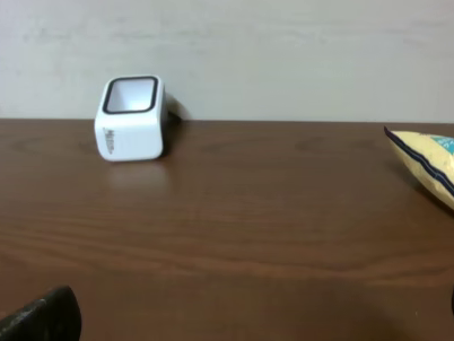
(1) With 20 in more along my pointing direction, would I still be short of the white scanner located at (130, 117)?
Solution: no
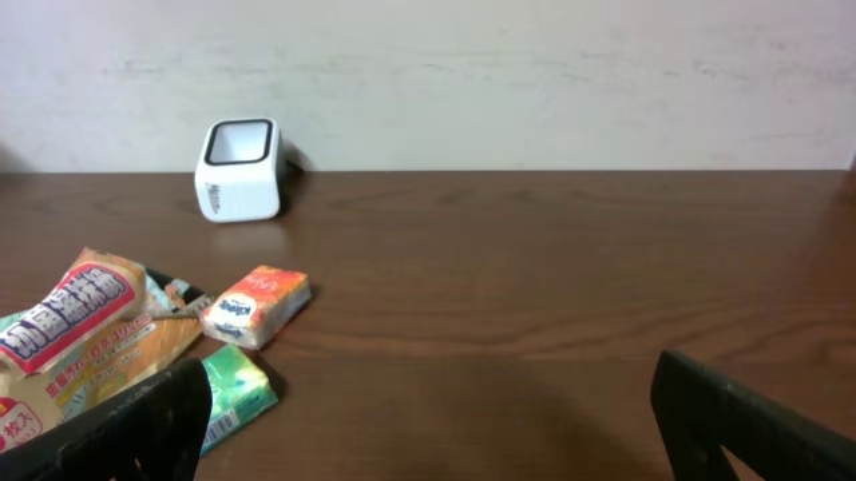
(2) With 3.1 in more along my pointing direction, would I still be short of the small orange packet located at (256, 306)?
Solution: yes
